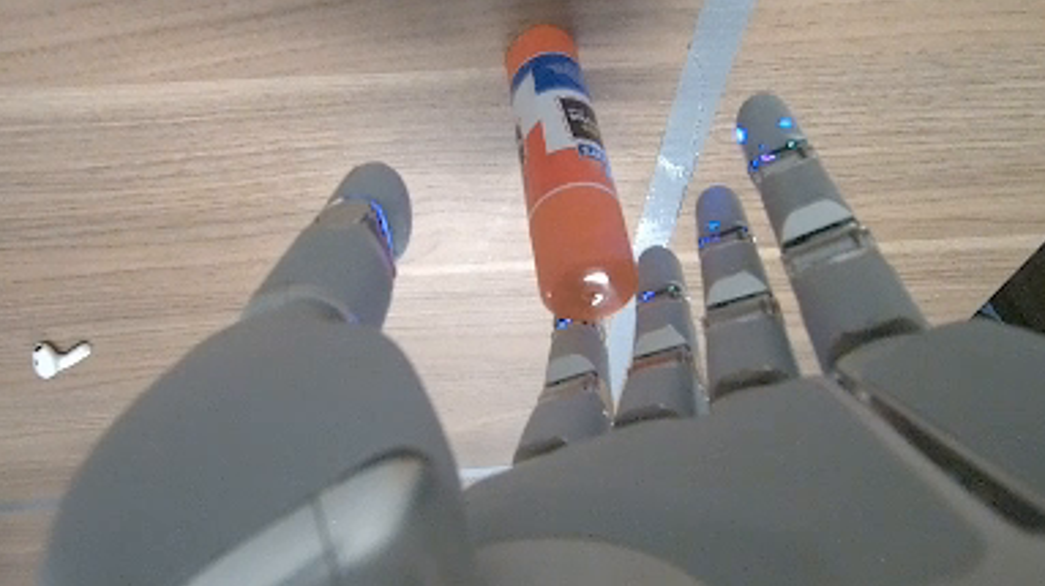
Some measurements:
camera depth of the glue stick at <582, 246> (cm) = 15.8
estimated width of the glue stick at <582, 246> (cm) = 2.3
